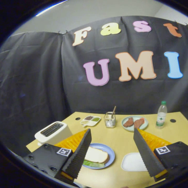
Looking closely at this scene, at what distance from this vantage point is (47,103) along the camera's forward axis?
92.4 centimetres

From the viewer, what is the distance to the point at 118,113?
2.926ft

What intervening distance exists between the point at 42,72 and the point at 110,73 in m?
0.82

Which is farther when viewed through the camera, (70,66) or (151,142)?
(70,66)

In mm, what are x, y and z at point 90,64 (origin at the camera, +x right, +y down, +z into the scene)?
(-51, -361, 880)

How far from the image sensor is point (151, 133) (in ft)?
1.36

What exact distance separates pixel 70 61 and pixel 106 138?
1.03 m

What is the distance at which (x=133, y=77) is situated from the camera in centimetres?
70.7

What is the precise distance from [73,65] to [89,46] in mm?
316

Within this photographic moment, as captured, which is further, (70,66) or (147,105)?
(70,66)

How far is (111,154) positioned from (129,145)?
0.13m

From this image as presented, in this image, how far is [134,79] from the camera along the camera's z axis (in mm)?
710

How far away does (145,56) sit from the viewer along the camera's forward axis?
593 mm

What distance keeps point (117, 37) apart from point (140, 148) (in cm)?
95.0

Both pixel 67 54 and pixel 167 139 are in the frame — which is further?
pixel 67 54

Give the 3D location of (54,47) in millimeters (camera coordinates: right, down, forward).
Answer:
(-630, -762, 979)

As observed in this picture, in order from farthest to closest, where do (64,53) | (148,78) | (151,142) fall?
(64,53), (148,78), (151,142)

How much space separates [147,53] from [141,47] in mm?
77

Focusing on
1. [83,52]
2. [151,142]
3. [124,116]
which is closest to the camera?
[151,142]

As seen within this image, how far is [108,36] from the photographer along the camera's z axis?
69.9cm

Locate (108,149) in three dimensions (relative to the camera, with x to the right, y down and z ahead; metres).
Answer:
(0.059, 0.336, 0.363)

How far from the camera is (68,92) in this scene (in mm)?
1121

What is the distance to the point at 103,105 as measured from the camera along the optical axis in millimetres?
953
